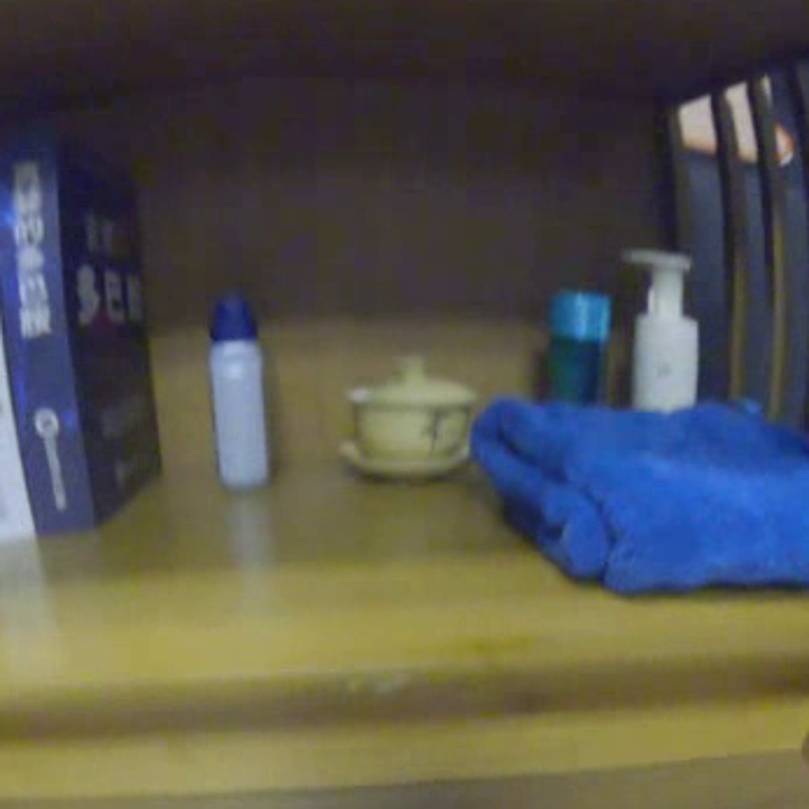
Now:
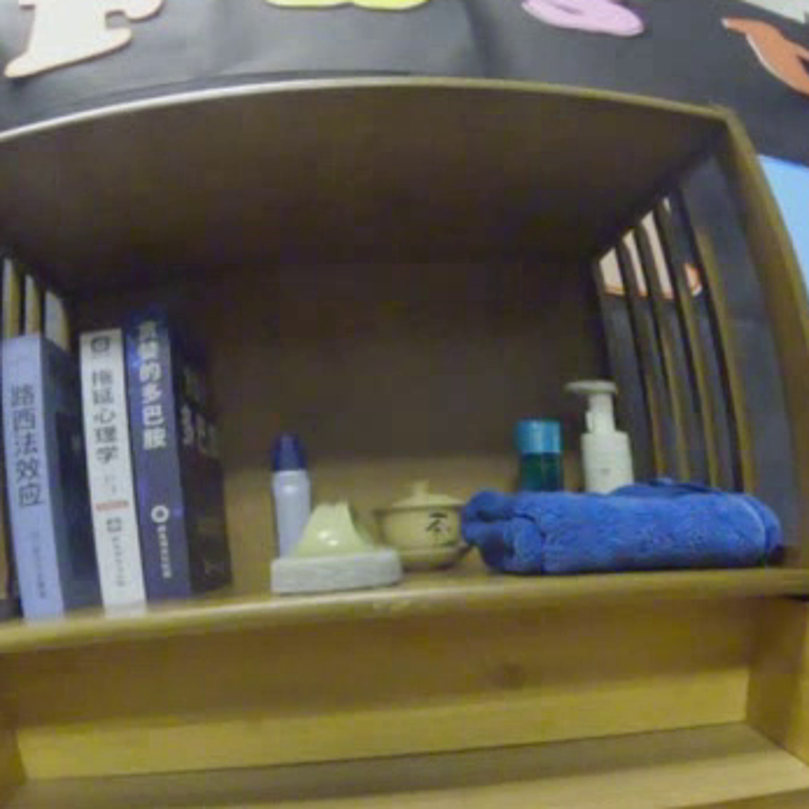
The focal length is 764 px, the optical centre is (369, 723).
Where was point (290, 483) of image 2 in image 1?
[235, 362]
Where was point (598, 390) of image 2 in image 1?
[666, 265]
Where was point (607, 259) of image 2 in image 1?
[694, 108]
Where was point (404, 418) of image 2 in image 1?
[397, 269]
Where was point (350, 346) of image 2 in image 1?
[331, 172]
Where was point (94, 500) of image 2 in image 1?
out of view
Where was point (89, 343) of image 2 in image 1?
out of view
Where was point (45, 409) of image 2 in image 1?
out of view
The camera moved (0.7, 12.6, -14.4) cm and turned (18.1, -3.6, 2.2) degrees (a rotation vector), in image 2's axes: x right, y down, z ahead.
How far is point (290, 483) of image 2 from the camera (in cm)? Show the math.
In image 1: (235, 362)
Lens distortion: too large to triangulate
Estimated depth ≈ 59.5 cm
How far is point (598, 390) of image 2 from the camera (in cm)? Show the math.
In image 1: (666, 265)
Lens distortion: too large to triangulate
Estimated depth ≈ 60.2 cm
